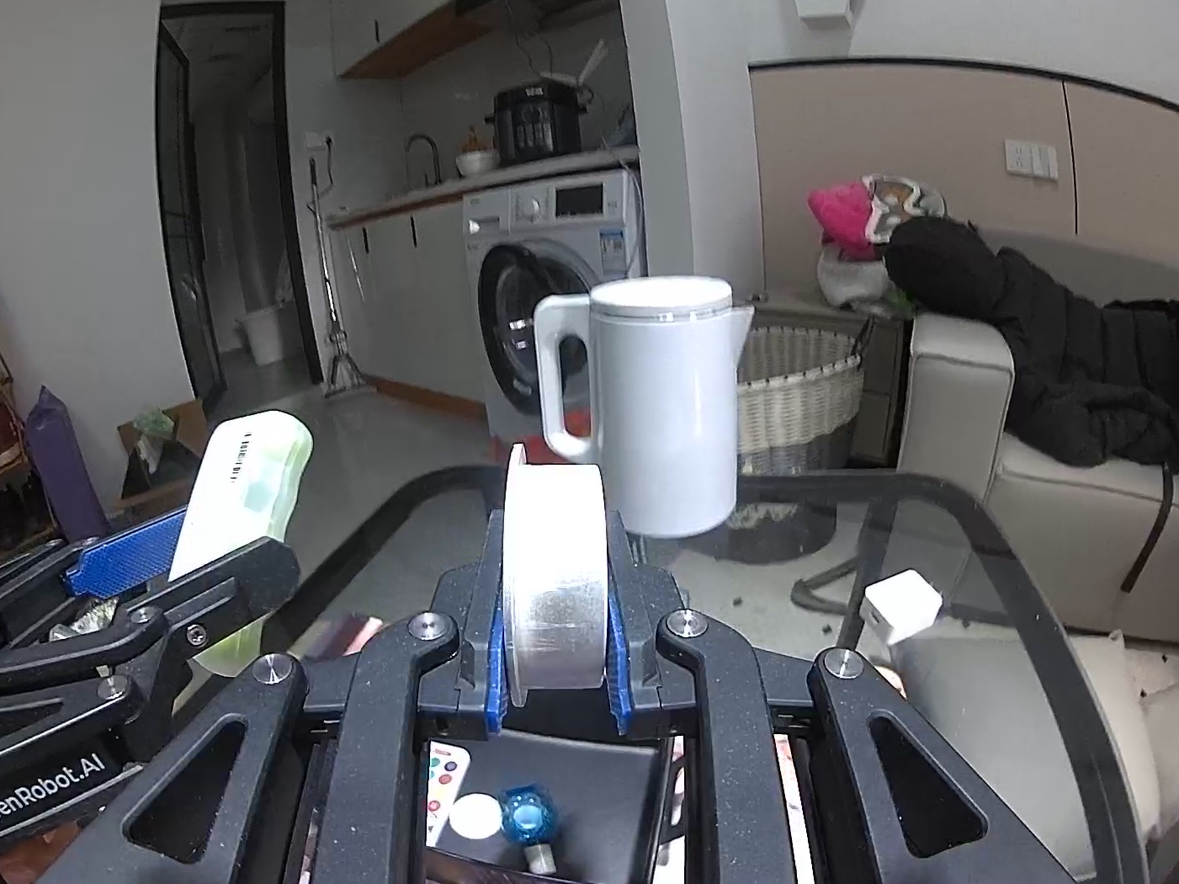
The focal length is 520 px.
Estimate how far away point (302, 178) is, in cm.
213.3
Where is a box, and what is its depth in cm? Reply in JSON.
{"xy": [148, 493], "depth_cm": 105.5}
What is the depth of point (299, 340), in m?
3.239
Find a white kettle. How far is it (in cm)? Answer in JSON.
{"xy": [666, 338], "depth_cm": 40.8}
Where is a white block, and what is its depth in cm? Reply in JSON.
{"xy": [900, 604], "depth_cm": 29.5}
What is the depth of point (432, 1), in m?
1.554
